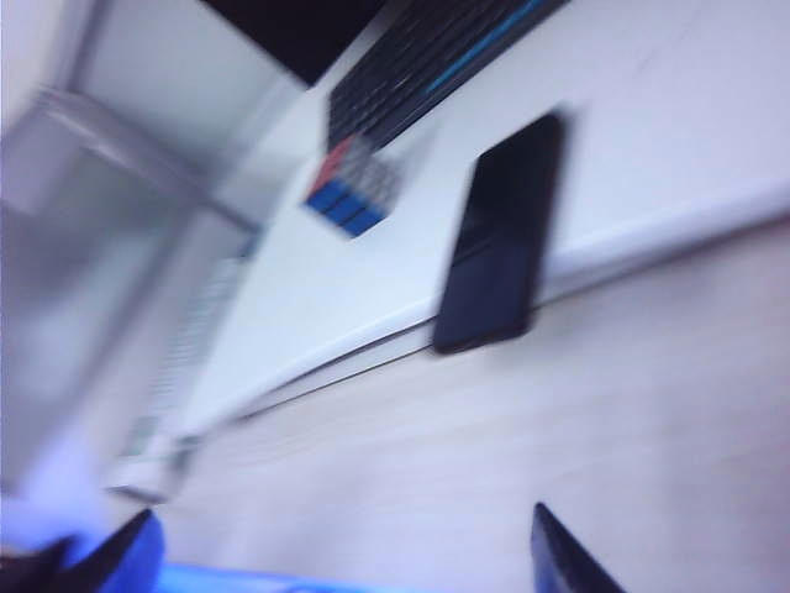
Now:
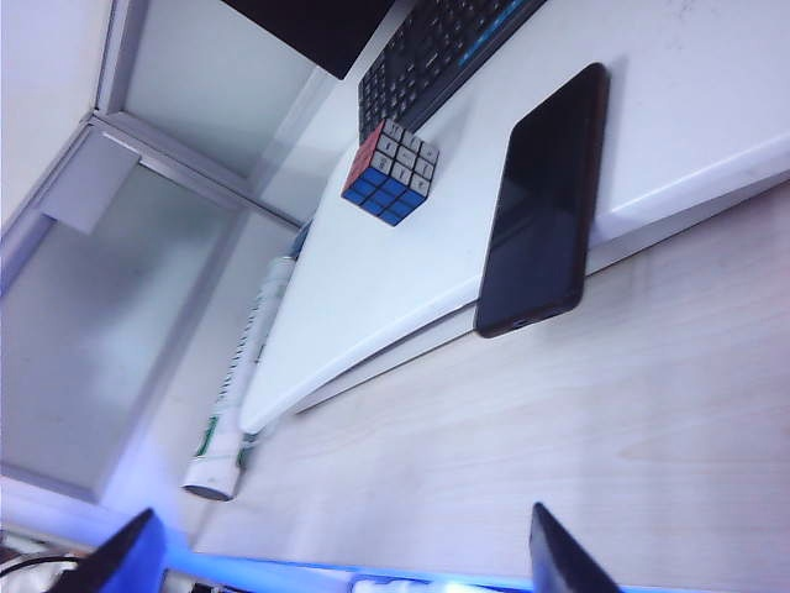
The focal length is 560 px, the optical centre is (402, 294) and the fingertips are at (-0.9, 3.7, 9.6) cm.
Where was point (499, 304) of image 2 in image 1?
[452, 325]
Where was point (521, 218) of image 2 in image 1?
[480, 240]
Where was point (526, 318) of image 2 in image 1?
[477, 341]
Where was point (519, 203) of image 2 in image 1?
[480, 226]
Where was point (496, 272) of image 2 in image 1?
[452, 293]
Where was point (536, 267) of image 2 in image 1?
[490, 292]
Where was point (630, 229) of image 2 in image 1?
[580, 266]
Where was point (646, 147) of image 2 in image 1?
[601, 191]
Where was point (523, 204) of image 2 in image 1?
[484, 228]
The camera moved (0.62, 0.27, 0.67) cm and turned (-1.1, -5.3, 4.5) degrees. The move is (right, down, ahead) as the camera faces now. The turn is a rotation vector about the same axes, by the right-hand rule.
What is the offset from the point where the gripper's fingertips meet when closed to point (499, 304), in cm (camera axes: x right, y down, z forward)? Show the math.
Match in image 1: (452, 325)
Lens distortion: small
Corrected for the turn = (452, 325) rotated by (1.1, 5.3, -4.5) degrees = (507, 308)
Parallax in x = 507 - 499 = 8 px, too small to triangulate
Depth: about 29.0 cm
Right of the camera = (x - centre x) * depth / focal length = (499 - 402) * 29.0 / 560 = 5.0 cm
Down from the camera = (y - centre y) * depth / focal length = (304 - 294) * 29.0 / 560 = 0.5 cm
From the fingertips = (right, down, depth) - fingertips = (5.0, 0.5, 29.0) - (-0.9, 3.7, 9.6) = (5.9, -3.2, 19.4) cm
Between the fingers? no
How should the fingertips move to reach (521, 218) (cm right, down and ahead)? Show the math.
Match in image 1: (480, 240)
Lens distortion: small
Corrected for the turn = (480, 240) rotated by (1.1, 5.3, -4.5) degrees = (529, 220)
Parallax in x = 529 - 521 = 8 px, too small to triangulate
Depth: about 30.9 cm
Right of the camera = (x - centre x) * depth / focal length = (521 - 402) * 30.9 / 560 = 6.6 cm
Down from the camera = (y - centre y) * depth / focal length = (218 - 294) * 30.9 / 560 = -4.2 cm
From the fingertips = (right, down, depth) - fingertips = (6.6, -4.2, 30.9) - (-0.9, 3.7, 9.6) = (7.5, -7.9, 21.3) cm
Between the fingers? no
